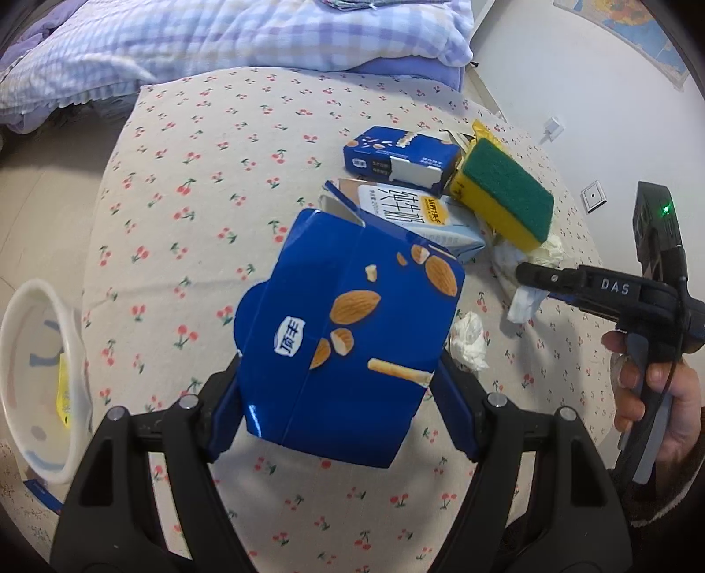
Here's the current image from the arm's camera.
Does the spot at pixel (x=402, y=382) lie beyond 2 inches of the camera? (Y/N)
Y
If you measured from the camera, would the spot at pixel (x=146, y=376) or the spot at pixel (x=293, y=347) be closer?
spot at pixel (x=293, y=347)
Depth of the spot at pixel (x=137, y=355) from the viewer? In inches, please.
5.4
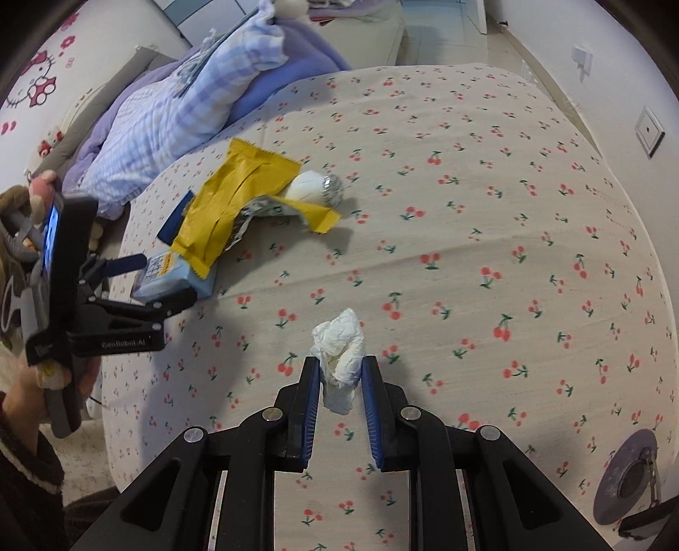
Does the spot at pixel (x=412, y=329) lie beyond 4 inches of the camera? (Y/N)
Y
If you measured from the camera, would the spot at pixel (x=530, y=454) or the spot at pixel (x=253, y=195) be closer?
spot at pixel (x=530, y=454)
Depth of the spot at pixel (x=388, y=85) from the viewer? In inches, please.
9.7
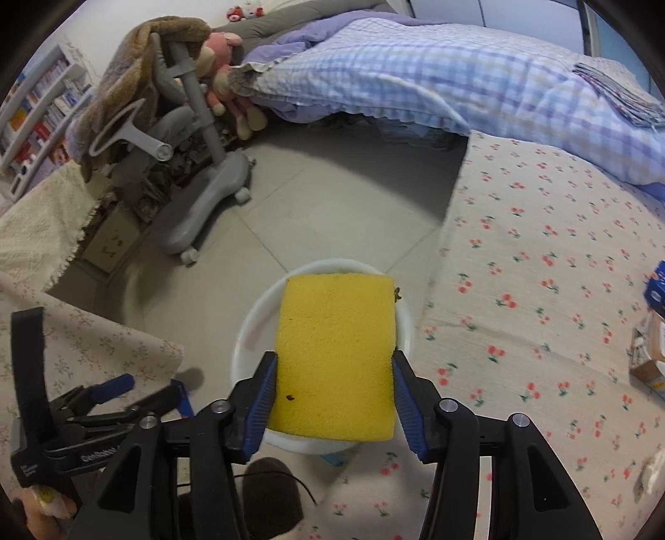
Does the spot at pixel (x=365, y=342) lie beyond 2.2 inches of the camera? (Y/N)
Y
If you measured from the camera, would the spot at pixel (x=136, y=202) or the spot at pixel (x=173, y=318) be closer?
spot at pixel (x=173, y=318)
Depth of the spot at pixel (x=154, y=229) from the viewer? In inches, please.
37.6
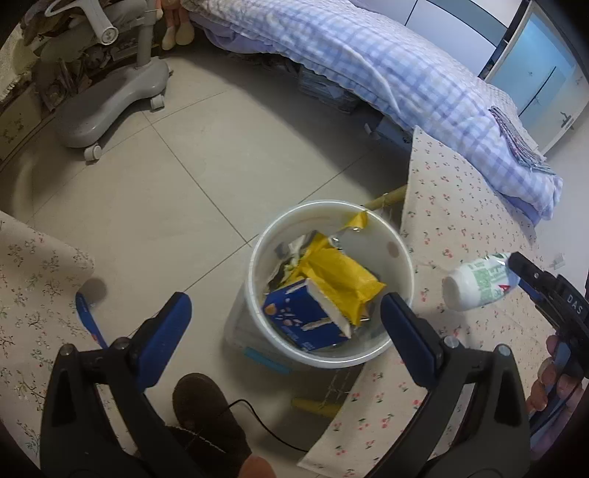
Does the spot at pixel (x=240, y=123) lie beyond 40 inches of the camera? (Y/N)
N
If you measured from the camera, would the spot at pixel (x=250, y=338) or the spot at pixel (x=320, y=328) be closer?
spot at pixel (x=320, y=328)
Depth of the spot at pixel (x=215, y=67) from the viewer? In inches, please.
34.6
